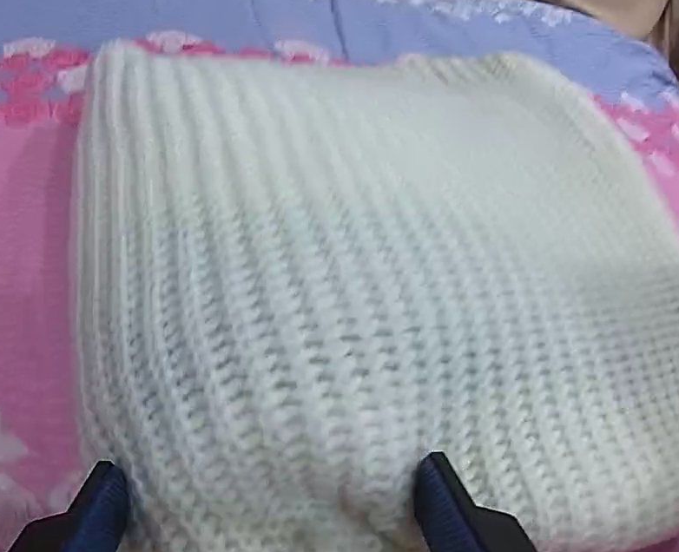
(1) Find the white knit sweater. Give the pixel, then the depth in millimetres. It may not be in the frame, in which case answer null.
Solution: (353, 301), 124 mm
